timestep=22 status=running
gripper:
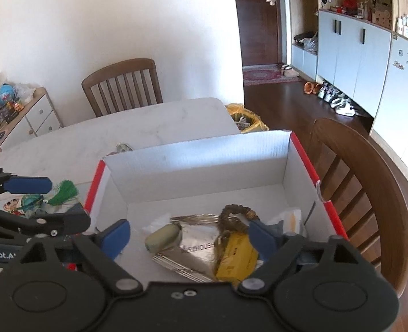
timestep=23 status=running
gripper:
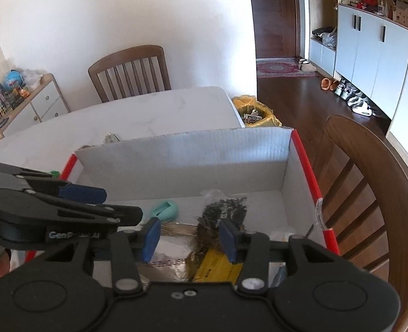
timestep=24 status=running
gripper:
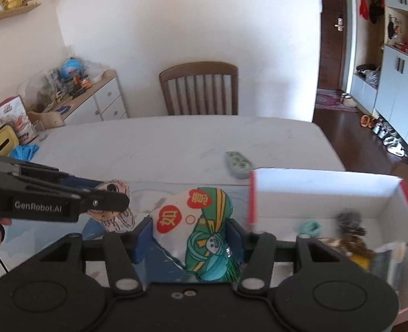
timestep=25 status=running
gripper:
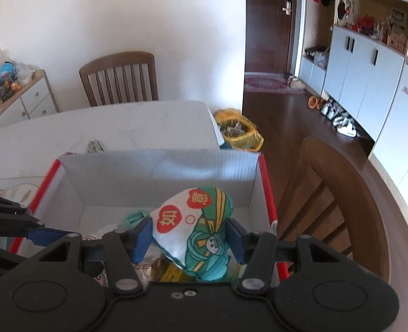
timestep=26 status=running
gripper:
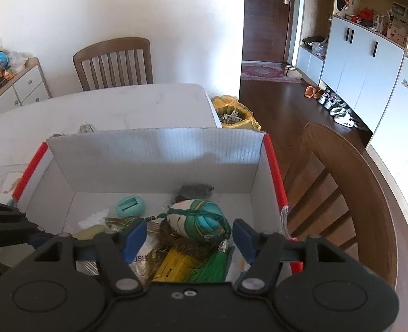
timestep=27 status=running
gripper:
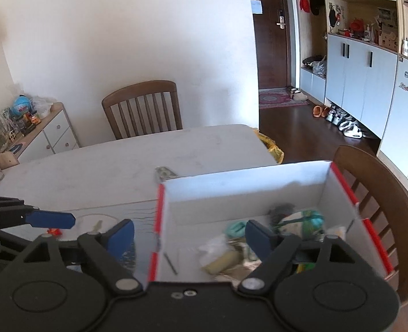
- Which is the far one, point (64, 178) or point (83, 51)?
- Point (83, 51).
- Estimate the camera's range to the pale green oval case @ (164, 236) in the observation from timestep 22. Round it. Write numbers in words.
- Twenty-six centimetres.
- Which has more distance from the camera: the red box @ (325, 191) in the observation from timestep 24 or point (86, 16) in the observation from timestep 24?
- Point (86, 16) in the observation from timestep 24.
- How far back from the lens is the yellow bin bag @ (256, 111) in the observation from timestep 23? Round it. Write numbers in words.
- One hundred twenty-nine centimetres.
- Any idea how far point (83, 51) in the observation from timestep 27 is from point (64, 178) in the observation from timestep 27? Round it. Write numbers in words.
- Ninety-one centimetres.
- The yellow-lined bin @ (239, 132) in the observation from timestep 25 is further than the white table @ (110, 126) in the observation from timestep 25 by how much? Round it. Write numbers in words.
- Eighty-one centimetres.
